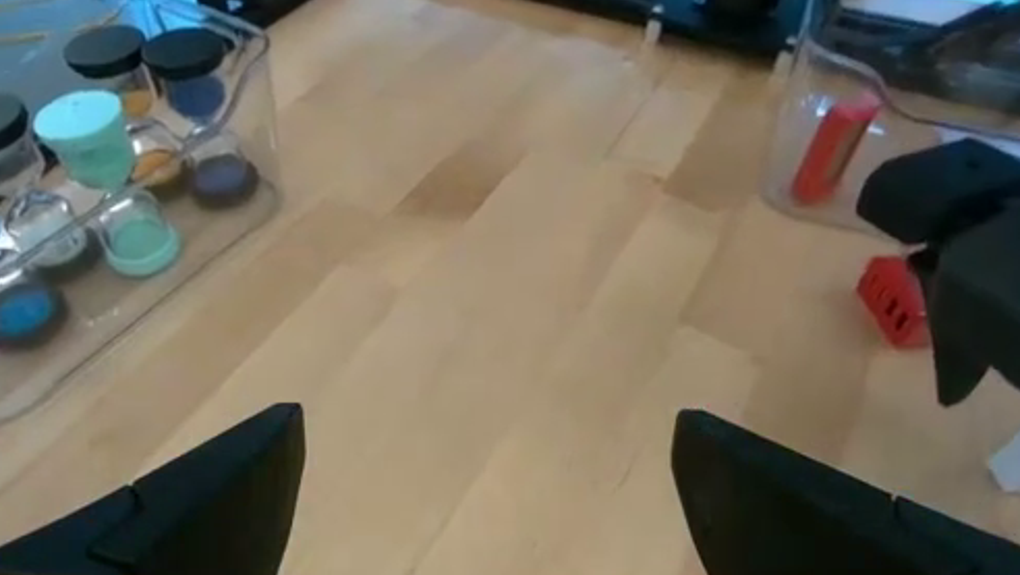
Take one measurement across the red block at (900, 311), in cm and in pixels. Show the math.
Real span: about 5.3 cm
Endpoints: (873, 257), (918, 348)
Span in pixels = sqrt((918 - 873)^2 + (348 - 257)^2) = 102 px
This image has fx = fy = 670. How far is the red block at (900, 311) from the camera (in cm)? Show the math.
Depth = focal length * real span / span in pixels = 670 * 5.3 / 102 = 34.8 cm
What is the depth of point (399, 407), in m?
0.340
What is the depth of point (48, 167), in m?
0.366
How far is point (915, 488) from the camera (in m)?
0.301
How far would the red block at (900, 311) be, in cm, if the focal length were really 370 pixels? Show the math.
Depth = focal length * real span / span in pixels = 370 * 5.3 / 102 = 19.2 cm
